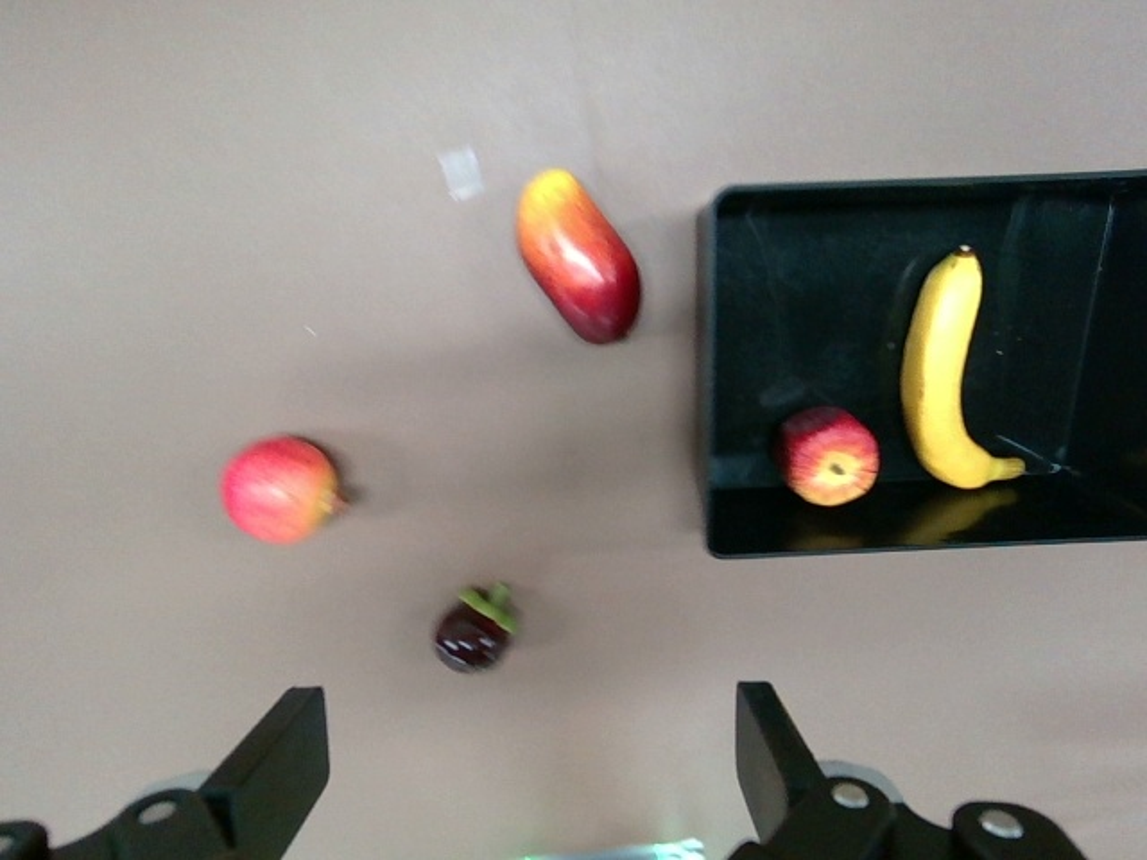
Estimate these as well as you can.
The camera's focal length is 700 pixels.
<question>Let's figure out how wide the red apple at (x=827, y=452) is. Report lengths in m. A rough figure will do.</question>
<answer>0.07m</answer>
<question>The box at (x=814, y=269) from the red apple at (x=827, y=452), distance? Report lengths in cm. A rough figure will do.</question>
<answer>14cm</answer>
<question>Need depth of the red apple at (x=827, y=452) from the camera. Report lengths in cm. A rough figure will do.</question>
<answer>49cm</answer>
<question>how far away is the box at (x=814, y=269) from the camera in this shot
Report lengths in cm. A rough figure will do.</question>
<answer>51cm</answer>
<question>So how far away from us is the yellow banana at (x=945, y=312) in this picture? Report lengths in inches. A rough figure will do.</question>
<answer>19in</answer>
